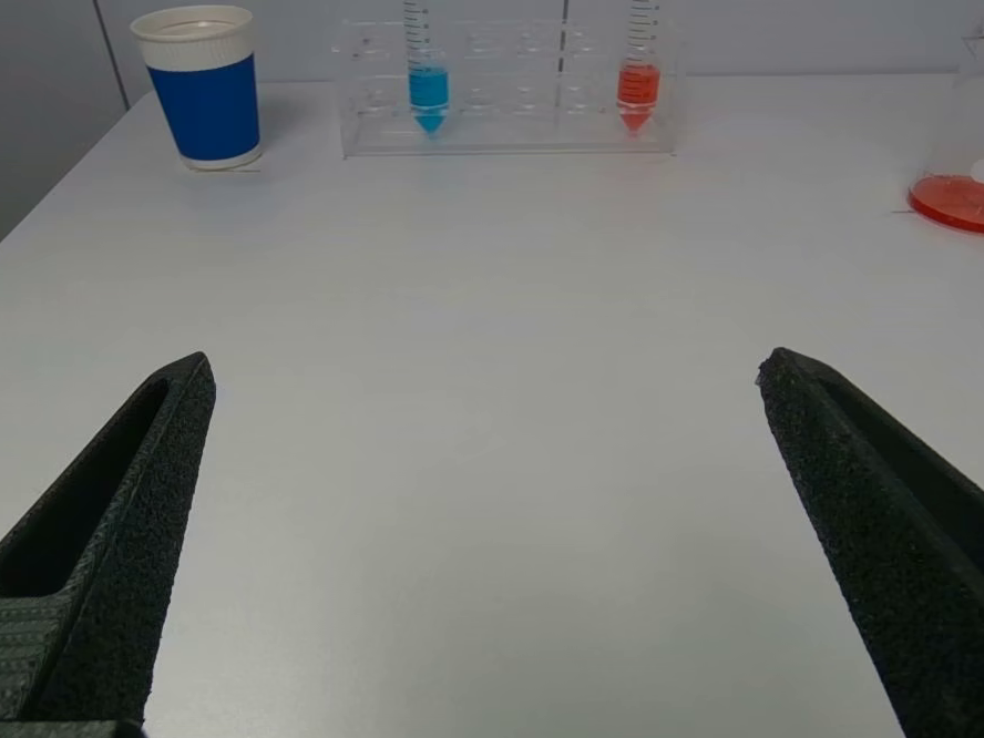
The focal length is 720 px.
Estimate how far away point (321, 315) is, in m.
0.372
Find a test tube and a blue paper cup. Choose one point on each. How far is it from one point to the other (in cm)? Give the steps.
Test tube: at (429, 81), depth ≈ 49.8 cm
Blue paper cup: at (197, 37), depth ≈ 44.6 cm
Offset in the image plane ≈ 14.5 cm
Depth offset = 49.8 − 44.6 = 5.2 cm
Straight-line distance = √(offset in the image plane² + depth offset²) = √(14.5² + 5.2²) = 15.4 cm
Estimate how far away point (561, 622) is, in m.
0.237
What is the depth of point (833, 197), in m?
0.459
